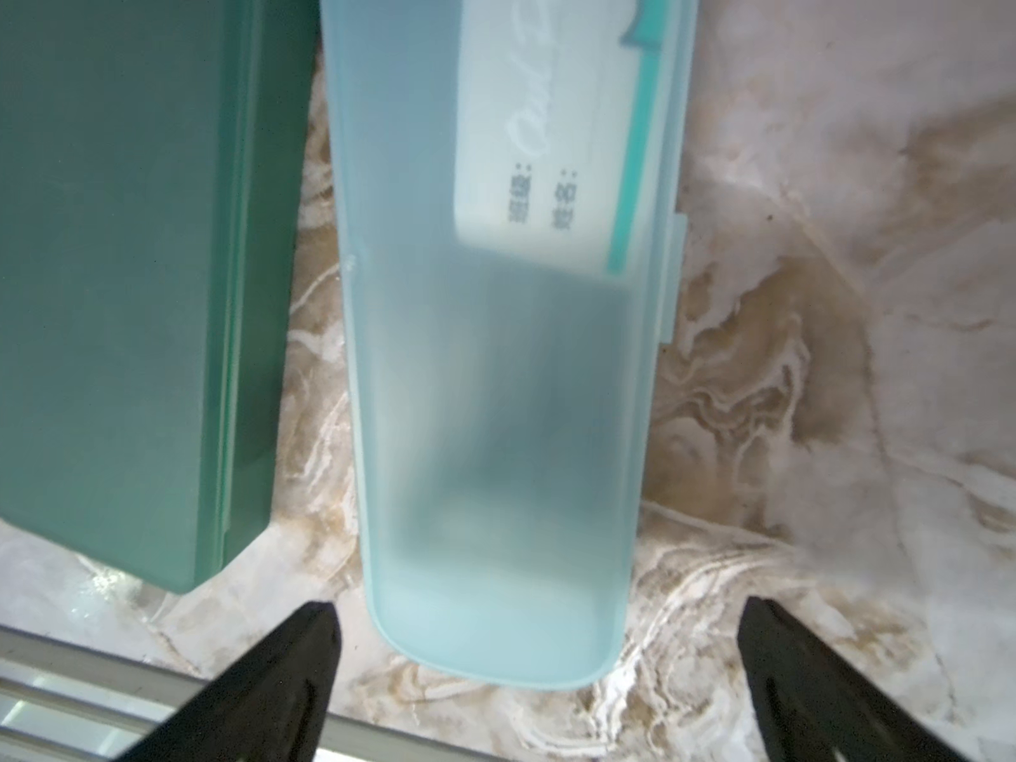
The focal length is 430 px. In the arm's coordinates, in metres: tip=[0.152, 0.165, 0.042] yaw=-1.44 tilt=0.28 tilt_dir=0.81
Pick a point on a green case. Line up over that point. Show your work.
Green case: pixel (126, 133)
Going straight down, the gripper lands at: (554, 579)
Error right in the image ≈ -0.089 m
Error up in the image ≈ 0.095 m
Image right, in the arm's axes = (cos(yaw), sin(yaw)) = (cos(-1.44), sin(-1.44)) = (0.130, -0.991)
Image up, in the arm's axes = (-sin(yaw), cos(yaw)) = (0.991, 0.130)
Move = error right × image right + error up × image up = -0.089 × (0.130, -0.991) + 0.095 × (0.991, 0.130) = (0.083, 0.101) m
Target = tip + move = (0.152, 0.165) + (0.083, 0.101) = (0.235, 0.266) m
Length of the move = √(0.083² + 0.101²) = 0.131 m
Lined up before the move (within 0.02 m)? 0.131 ≥ 0.02, so no
